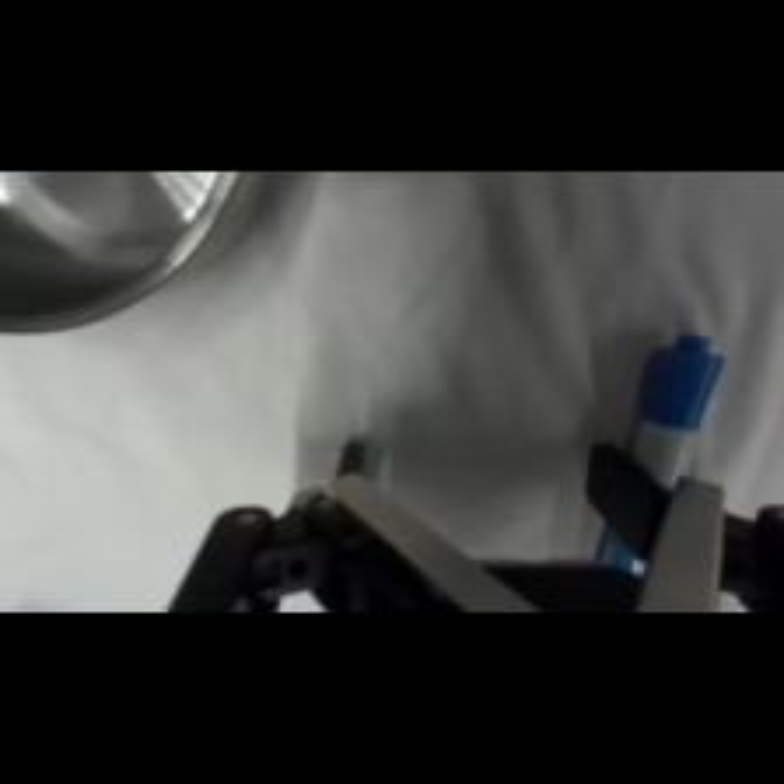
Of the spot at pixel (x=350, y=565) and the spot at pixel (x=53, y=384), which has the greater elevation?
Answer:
It's the spot at pixel (x=350, y=565).
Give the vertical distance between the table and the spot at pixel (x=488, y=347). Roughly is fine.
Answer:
It's 0 centimeters up.
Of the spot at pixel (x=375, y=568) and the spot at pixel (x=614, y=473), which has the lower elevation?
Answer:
The spot at pixel (x=614, y=473) is lower.
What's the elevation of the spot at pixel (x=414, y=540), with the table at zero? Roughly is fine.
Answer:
Its height is 7 centimeters.
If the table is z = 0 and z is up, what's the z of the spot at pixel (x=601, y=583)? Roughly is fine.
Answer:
Its height is 7 centimeters.
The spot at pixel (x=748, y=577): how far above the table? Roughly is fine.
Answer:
Its height is 5 centimeters.
